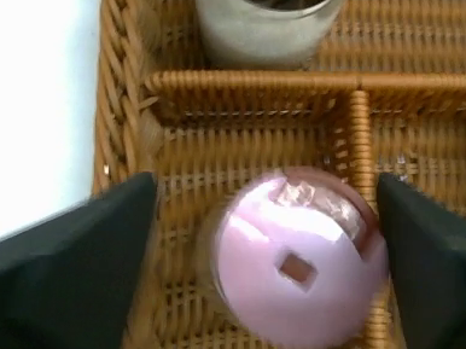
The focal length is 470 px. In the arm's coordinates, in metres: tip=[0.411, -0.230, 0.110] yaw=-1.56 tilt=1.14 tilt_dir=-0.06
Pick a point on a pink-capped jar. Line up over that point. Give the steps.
Pink-capped jar: pixel (291, 256)
Where the gripper would land: (263, 183)
Error right in the picture ≈ 0.006 m
Error up in the picture ≈ -0.022 m
Picture right, in the arm's axes = (cos(yaw), sin(yaw)) = (cos(-1.56), sin(-1.56)) = (0.011, -1.000)
Picture up, in the arm's axes = (-sin(yaw), cos(yaw)) = (1.000, 0.011)
Move = error right · picture right + error up · picture up = 0.006 · (0.011, -1.000) + (-0.022) · (1.000, 0.011) = (-0.022, -0.006) m
New position = tip + move = (0.411, -0.230) + (-0.022, -0.006) = (0.389, -0.236) m
Length of the move = √((-0.022)² + (-0.006)²) = 0.023 m
Already lined up (within 0.02 m)? 0.023 ≥ 0.02, so no
